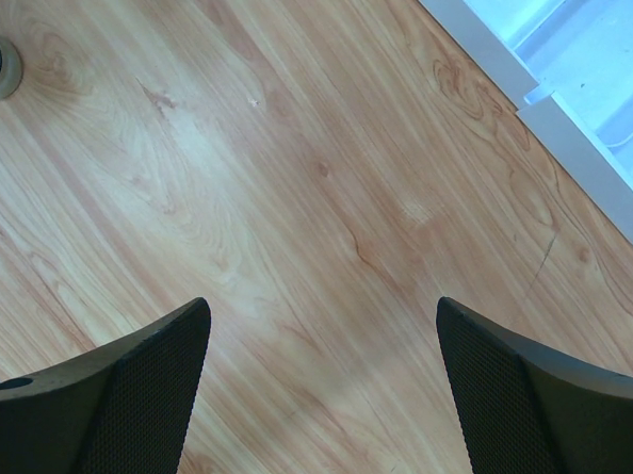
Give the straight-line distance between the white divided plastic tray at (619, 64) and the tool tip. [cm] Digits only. 25.5
